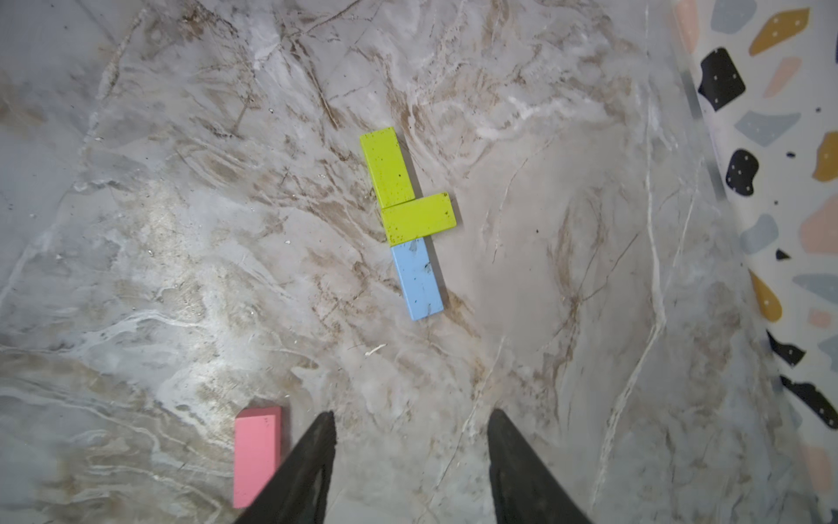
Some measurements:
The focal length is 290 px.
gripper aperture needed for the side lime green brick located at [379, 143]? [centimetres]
approximately 3.0cm
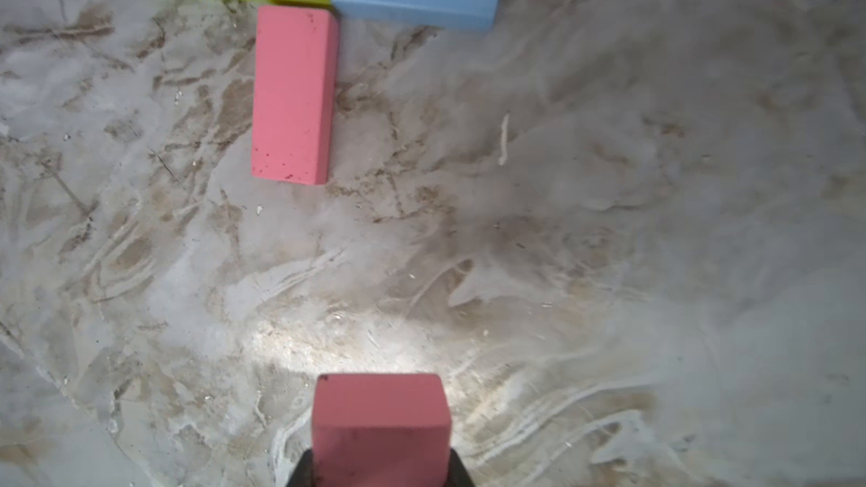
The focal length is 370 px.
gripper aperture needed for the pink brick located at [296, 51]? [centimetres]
approximately 3.1cm
